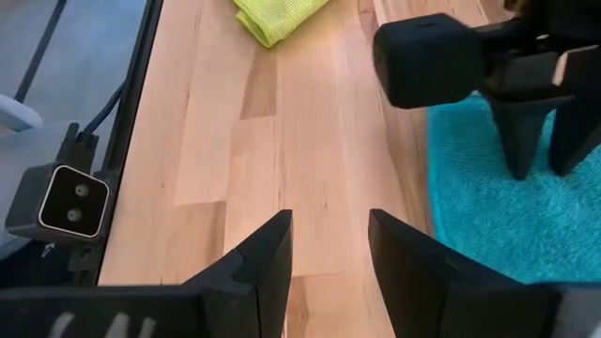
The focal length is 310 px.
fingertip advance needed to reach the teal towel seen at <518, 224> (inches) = 2.6
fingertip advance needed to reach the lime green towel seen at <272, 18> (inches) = 8.2
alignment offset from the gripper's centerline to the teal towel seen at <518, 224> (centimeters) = 12.2 right / 4.1 down
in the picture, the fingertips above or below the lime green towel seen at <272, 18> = below
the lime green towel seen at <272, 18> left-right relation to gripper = left
